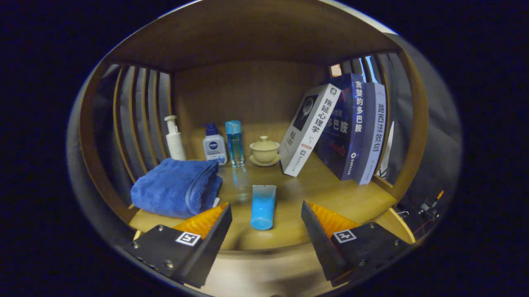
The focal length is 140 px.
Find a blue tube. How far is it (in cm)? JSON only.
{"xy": [263, 206], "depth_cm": 18.0}
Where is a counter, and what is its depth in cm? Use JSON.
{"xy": [330, 194], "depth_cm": 23.9}
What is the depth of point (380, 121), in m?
0.19
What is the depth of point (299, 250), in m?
0.13
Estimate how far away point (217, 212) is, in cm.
11.7
